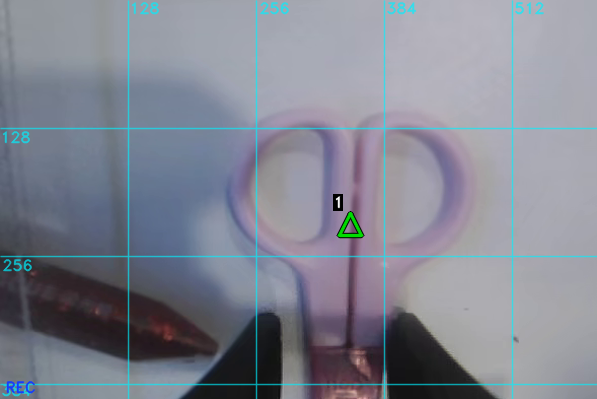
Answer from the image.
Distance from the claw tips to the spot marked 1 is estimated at 1.4 inches.
